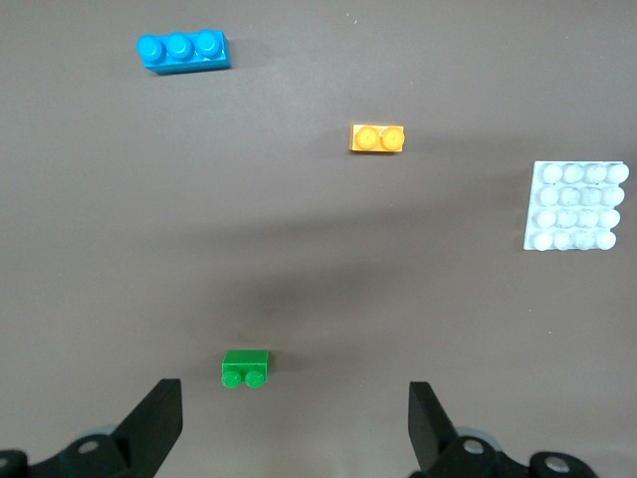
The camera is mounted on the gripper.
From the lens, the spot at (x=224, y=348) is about 565 millimeters away.
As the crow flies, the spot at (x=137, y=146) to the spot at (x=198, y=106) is 94 millimeters.
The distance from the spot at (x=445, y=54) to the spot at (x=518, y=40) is 96 millimeters.
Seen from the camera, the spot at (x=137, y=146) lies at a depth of 489 millimeters.
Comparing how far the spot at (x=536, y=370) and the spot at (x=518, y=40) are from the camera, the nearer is the spot at (x=518, y=40).
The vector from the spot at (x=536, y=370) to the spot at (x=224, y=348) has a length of 493 millimeters.
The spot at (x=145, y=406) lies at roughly 151 millimeters from the camera.
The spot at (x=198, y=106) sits 482 millimeters from the camera.
